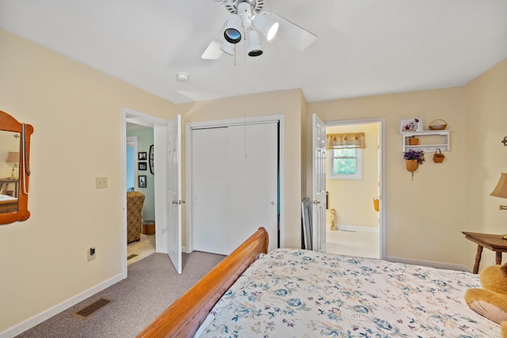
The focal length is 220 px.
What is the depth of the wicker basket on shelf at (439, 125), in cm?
284.0
